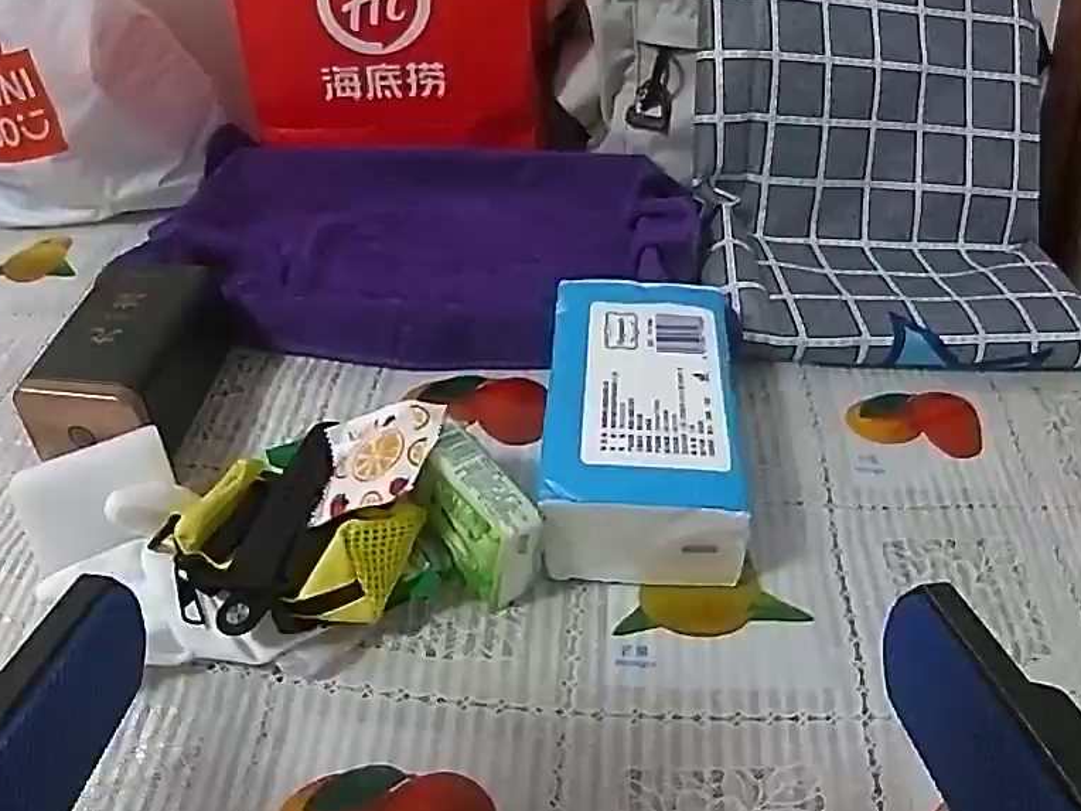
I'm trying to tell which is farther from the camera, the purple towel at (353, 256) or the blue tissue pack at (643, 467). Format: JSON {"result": "purple towel"}
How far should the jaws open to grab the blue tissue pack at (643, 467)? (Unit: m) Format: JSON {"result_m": 0.086}
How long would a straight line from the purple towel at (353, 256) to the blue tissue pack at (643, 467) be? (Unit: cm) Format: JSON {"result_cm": 30.8}
